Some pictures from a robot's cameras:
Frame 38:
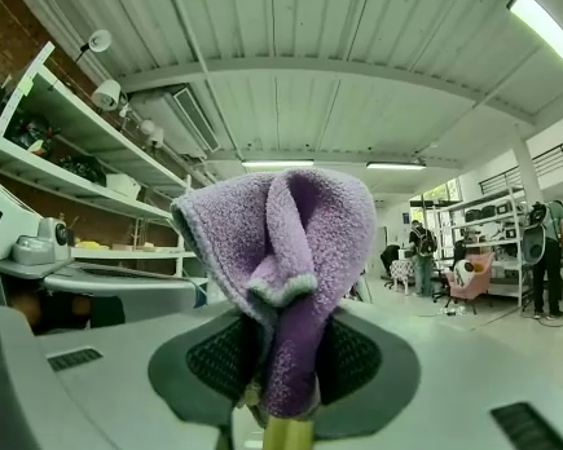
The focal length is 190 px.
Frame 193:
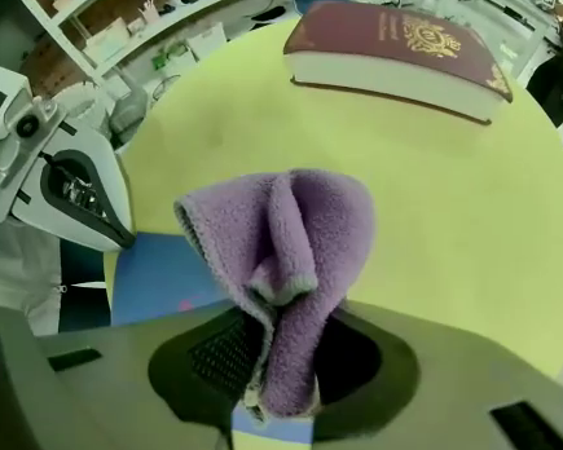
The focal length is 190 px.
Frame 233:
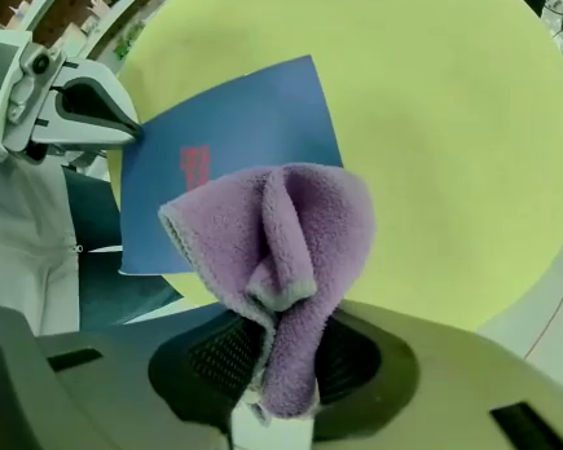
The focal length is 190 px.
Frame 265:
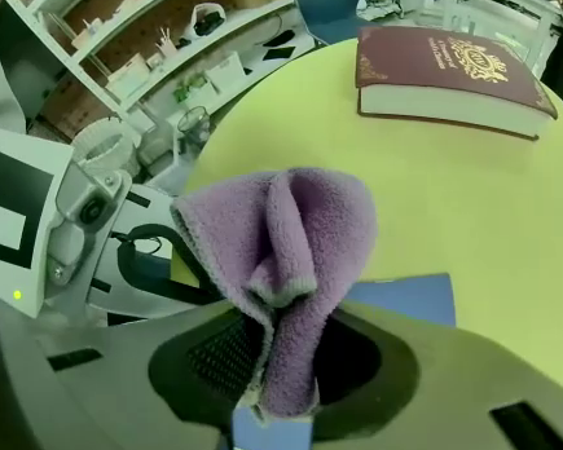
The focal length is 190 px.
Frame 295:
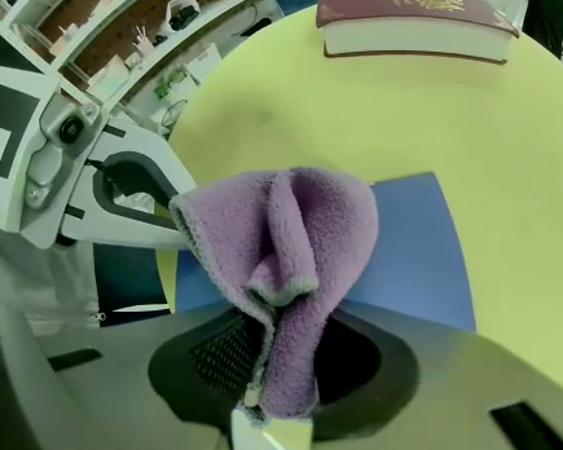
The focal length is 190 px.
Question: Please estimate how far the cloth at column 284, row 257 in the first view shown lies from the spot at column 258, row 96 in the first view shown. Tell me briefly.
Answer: ~2.66 metres

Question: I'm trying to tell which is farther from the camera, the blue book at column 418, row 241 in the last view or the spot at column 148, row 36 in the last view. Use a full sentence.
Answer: The spot at column 148, row 36 in the last view is farther.

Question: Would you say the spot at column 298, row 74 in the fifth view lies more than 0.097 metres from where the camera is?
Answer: yes

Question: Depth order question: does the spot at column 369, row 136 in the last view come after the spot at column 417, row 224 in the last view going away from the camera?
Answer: yes

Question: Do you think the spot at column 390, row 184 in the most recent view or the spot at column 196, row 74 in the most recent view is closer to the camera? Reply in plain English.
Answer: The spot at column 390, row 184 in the most recent view, by the look of it.

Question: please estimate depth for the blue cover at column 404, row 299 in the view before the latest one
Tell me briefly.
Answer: It's 0.13 metres away.

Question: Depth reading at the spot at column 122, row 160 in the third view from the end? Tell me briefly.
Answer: I'd estimate 0.17 metres.

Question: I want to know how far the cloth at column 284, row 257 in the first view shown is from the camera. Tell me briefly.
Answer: It's roughly 0.09 metres from the lens.

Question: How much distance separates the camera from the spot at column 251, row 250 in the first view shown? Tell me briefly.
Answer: Estimated at 0.09 metres.

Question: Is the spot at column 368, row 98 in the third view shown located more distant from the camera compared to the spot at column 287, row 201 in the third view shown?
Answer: yes

